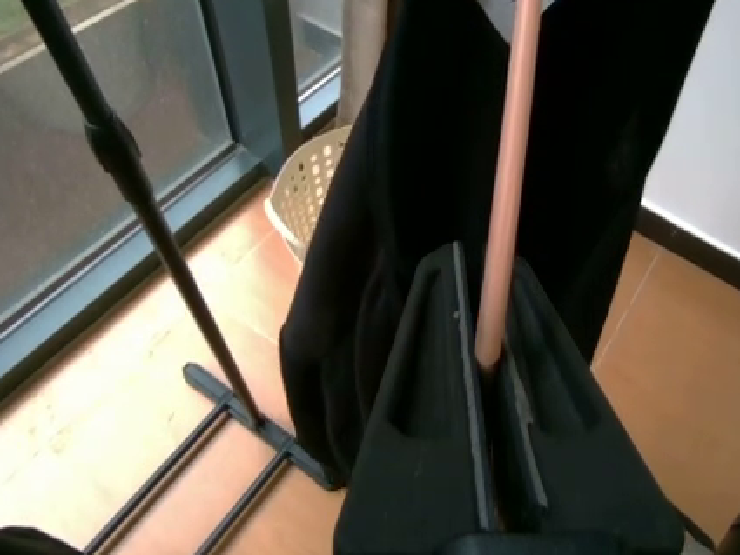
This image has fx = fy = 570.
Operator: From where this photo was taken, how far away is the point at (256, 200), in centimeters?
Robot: It's roughly 152.9 centimeters from the lens.
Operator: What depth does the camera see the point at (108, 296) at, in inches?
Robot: Roughly 52.5 inches.
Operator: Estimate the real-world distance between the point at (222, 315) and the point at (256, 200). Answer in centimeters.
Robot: It comes to 34.3 centimeters.
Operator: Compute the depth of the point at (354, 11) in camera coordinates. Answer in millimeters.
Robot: Its depth is about 1192 millimeters.
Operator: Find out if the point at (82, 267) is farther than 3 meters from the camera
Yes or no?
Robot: no
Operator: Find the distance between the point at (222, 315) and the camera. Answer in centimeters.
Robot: I'd say 135.0 centimeters.
